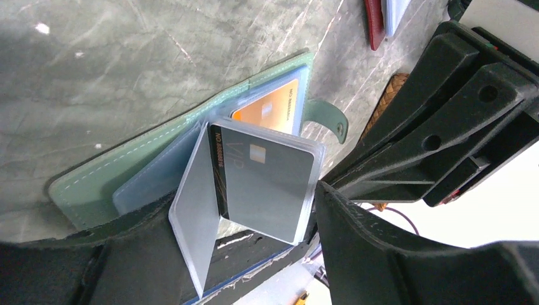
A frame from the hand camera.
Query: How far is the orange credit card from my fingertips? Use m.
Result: roughly 0.051 m
